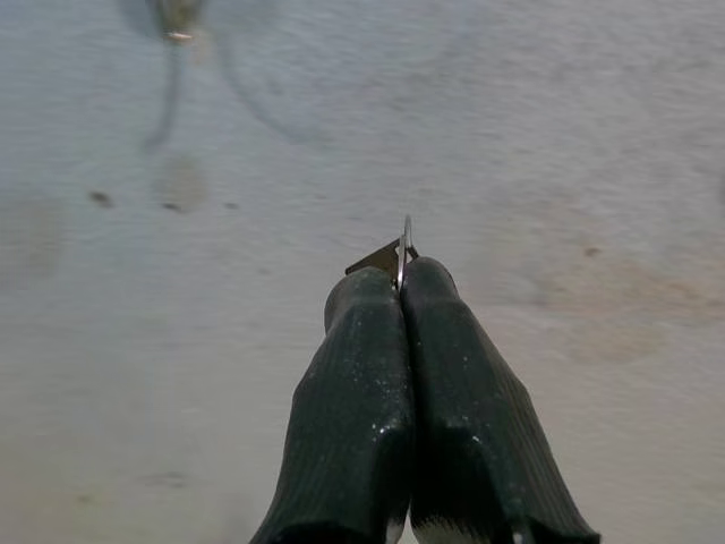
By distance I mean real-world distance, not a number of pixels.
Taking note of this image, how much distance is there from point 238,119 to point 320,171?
0.037m

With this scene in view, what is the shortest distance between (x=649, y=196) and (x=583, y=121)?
0.119 feet

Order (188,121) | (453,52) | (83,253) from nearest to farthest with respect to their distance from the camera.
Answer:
1. (453,52)
2. (188,121)
3. (83,253)

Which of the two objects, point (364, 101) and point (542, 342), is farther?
point (542, 342)

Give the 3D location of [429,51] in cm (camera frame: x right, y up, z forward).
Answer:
(2.3, 7.2, 15.5)

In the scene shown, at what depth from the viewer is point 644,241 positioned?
0.550 ft

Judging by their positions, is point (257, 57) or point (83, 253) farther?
point (83, 253)

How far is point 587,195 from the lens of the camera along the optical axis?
16.5 centimetres

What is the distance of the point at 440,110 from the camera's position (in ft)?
0.531

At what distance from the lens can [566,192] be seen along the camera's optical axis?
0.165 meters

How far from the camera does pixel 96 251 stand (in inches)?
8.45

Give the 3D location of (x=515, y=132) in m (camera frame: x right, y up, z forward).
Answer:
(0.054, 0.046, 0.160)

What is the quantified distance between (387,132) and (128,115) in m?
0.104

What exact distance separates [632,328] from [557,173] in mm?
71

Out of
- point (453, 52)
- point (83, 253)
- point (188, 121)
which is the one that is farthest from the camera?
point (83, 253)

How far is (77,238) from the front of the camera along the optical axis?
214 millimetres

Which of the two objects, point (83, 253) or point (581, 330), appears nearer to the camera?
point (581, 330)

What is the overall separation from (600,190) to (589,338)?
0.062 meters

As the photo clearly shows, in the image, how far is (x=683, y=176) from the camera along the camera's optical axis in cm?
15.6

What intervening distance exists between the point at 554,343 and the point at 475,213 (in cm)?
6.7

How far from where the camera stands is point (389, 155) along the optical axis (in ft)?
0.562

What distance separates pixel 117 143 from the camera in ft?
0.619

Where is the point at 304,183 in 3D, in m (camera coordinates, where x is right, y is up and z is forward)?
(-0.023, 0.032, 0.181)
